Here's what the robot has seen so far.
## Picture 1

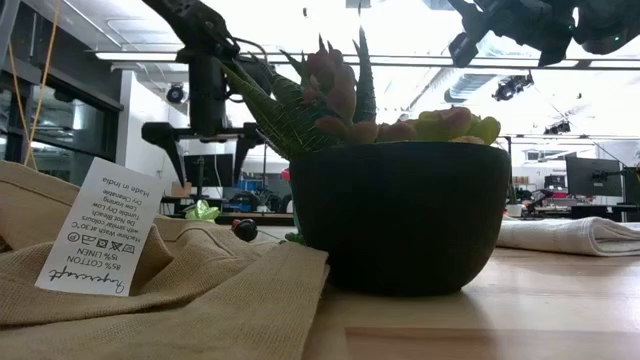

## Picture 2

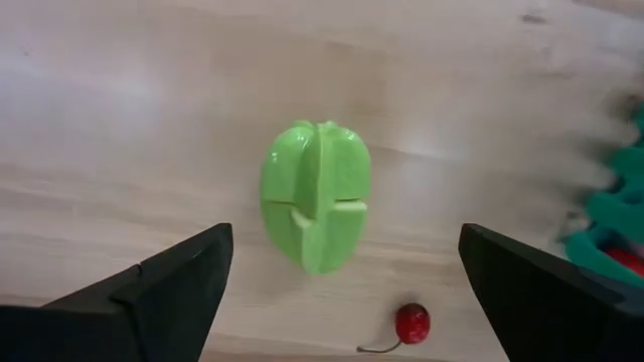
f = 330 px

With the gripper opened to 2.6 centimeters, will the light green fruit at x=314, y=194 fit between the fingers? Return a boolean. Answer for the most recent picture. False
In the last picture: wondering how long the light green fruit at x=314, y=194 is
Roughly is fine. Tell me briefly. I make the light green fruit at x=314, y=194 about 7 centimeters.
